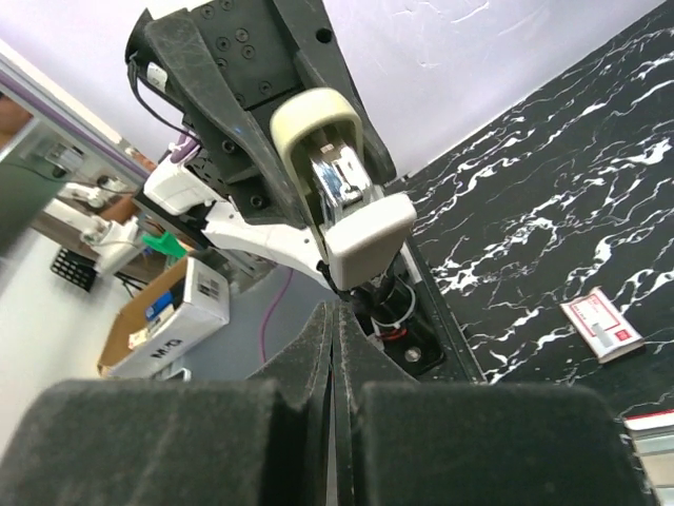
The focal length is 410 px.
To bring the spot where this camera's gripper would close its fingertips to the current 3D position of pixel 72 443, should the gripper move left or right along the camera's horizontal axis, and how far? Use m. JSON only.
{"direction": "left", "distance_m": 0.018}

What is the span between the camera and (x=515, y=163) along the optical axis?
588mm

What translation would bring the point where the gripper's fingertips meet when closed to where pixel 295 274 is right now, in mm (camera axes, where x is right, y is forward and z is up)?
(-76, 612, -12)

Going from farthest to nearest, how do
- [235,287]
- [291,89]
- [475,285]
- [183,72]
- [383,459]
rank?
[235,287]
[475,285]
[291,89]
[183,72]
[383,459]

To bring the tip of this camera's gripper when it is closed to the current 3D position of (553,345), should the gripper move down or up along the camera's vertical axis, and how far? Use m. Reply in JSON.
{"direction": "down", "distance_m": 0.069}

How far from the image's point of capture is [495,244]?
0.53m

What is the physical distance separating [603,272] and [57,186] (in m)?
0.98

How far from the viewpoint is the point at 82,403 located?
1.28 inches

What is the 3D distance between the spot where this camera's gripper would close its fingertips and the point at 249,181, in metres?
0.09

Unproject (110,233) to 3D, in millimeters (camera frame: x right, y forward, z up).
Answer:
(-701, 1265, 73)

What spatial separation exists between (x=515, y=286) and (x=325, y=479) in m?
0.46

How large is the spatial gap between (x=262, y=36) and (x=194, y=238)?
16.13 inches

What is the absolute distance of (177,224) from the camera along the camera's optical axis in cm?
55.1

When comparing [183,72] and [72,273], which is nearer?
[183,72]

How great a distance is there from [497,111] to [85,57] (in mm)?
648

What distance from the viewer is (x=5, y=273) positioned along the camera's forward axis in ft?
7.21

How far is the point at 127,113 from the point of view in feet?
2.16

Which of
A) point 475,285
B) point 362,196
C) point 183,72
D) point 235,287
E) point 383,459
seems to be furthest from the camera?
point 235,287

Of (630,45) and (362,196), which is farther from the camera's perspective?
(630,45)

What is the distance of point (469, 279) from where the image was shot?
20.58 inches

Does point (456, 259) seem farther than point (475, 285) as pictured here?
Yes

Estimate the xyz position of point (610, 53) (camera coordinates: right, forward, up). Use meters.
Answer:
(0.402, 0.601, 0.300)

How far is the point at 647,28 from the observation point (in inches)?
23.02

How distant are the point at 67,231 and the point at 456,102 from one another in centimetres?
117.8

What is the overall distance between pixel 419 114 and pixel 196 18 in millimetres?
571

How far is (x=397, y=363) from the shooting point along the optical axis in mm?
512

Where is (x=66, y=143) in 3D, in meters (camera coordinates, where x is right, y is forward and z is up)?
(-0.526, 0.794, 0.220)
